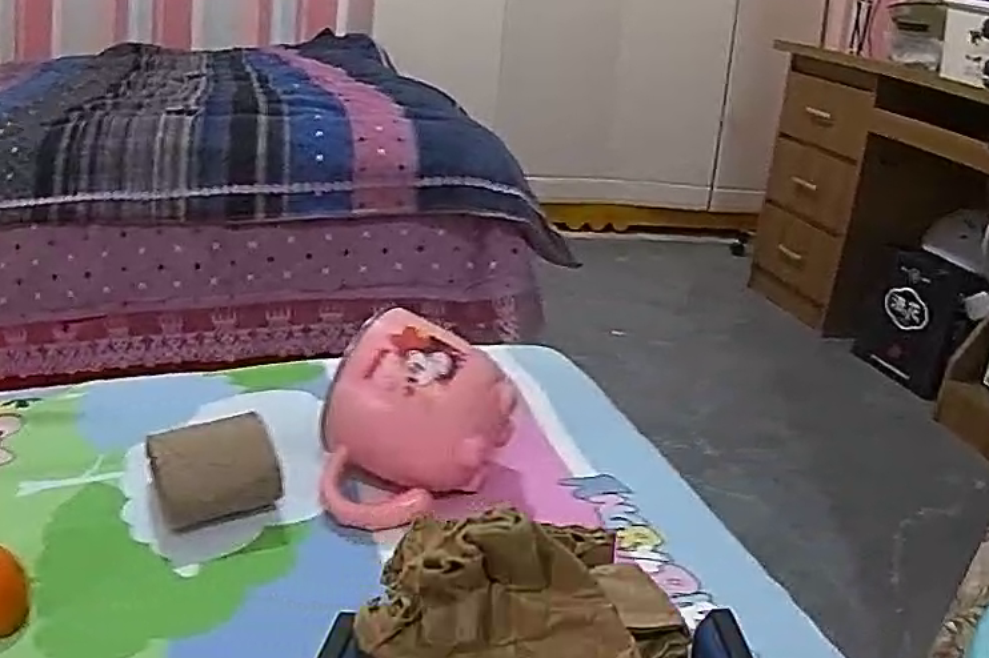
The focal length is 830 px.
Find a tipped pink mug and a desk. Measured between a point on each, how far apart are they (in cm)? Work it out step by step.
Tipped pink mug: at (419, 410), depth: about 35.9 cm
Desk: at (865, 171), depth: about 185.7 cm
Gap across the image: about 108.6 cm
Depth gap = 185.7 - 35.9 = 149.8 cm
Straight-line distance = sqrt(gap across the image^2 + depth gap^2) = sqrt(108.6^2 + 149.8^2) = 185.0 cm
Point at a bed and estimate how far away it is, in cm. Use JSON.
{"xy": [25, 211], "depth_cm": 90.2}
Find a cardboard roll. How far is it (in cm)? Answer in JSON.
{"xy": [215, 470], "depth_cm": 34.1}
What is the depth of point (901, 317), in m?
1.849
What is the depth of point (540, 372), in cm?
51.4
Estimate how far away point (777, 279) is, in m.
2.235
